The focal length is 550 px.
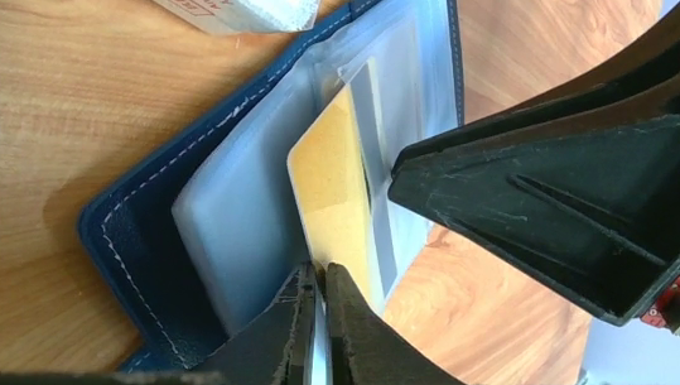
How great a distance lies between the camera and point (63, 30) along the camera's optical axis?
9.9 centimetres

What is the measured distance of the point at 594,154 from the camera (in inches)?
6.02

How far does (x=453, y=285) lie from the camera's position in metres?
0.281

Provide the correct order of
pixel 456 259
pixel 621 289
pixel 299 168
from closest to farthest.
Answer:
pixel 299 168, pixel 621 289, pixel 456 259

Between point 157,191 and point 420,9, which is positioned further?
point 420,9

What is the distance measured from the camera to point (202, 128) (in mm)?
124

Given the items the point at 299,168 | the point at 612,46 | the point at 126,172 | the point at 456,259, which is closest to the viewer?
the point at 126,172

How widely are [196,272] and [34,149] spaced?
0.148 feet

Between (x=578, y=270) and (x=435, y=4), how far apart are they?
0.102 m

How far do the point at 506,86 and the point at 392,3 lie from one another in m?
0.133

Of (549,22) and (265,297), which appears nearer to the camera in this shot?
(265,297)

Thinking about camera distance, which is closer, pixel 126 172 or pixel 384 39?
pixel 126 172

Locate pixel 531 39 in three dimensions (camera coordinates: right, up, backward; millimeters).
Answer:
(107, 85, -310)

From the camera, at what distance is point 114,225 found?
0.357 ft

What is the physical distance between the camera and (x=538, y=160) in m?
0.157

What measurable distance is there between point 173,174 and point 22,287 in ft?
0.121

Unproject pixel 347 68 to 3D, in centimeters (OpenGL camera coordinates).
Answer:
(0.2, 3.5, -15.5)

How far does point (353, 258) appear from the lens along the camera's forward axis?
16.4 centimetres

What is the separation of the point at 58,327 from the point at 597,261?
15.0 cm

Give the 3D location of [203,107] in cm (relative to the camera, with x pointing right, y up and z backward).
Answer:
(-3.2, 2.0, -12.9)

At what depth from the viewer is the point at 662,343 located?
68.4 centimetres

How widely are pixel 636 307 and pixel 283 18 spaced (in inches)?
5.08

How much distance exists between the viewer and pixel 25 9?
3.67 inches
